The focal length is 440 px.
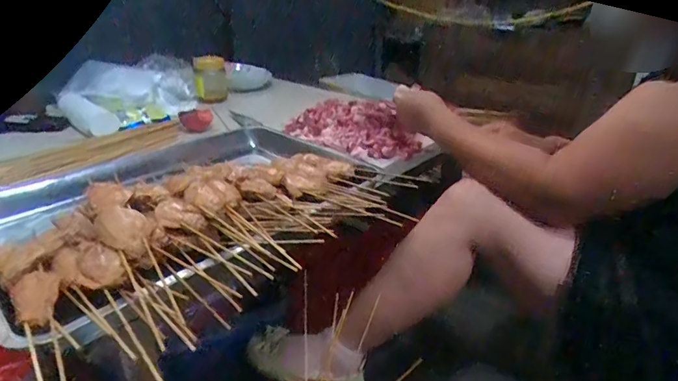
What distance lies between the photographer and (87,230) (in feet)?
1.471

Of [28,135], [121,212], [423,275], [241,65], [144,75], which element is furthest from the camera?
[241,65]

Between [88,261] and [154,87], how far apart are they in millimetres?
672

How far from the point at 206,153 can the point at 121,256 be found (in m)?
0.366

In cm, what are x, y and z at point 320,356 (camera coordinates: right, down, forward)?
(-3.2, 29.5, 77.2)

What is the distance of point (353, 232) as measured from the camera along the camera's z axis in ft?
2.121

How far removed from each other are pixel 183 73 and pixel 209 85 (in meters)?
0.107

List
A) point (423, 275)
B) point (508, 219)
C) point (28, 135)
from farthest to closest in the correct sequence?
point (28, 135), point (423, 275), point (508, 219)

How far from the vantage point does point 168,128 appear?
84.0 cm

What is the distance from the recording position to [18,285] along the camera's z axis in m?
0.392

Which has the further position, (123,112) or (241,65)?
(241,65)

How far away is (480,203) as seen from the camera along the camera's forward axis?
0.636 meters

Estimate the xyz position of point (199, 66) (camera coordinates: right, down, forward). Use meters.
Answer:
(-0.318, -0.283, 0.991)

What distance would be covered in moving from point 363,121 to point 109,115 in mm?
493

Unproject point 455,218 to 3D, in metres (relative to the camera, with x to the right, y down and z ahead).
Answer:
(0.178, 0.043, 0.664)

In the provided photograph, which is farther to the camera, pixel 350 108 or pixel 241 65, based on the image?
pixel 241 65

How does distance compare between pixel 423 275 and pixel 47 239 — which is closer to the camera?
pixel 47 239

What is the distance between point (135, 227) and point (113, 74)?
2.241 feet

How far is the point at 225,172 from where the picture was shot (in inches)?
23.52

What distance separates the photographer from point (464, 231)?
672mm

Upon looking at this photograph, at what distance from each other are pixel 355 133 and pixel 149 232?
1.487 feet

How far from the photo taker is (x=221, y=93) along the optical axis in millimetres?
1026

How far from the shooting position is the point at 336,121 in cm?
86.3
